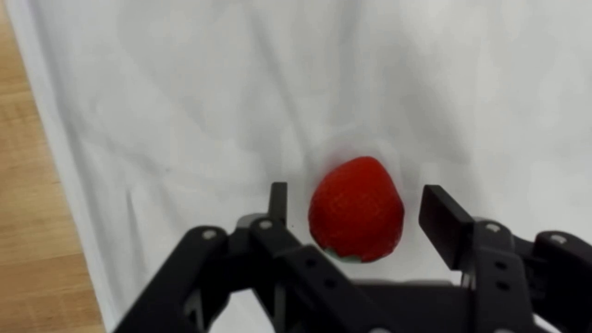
Q1. Compared with 2 centimeters, is the red strawberry at [356, 212] wider? Write 1 for yes and 0 for no.
A1. 1

Q2. Which way does the red strawberry at [356, 212] have to go in the picture to reach the white cloth at [210, 97]? Up or down?
A2. up

Q3. which way does the white cloth at [210, 97] need to move to get to the red strawberry at [356, 212]? left or right?
A3. right

